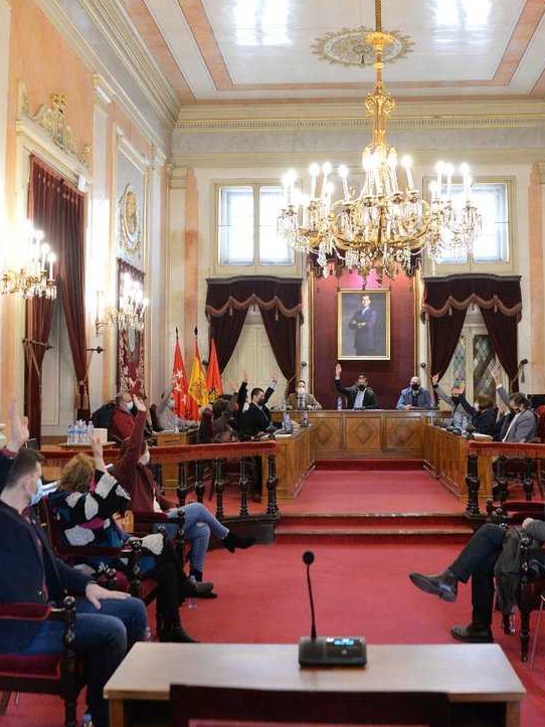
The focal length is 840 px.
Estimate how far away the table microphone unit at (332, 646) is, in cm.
276.6
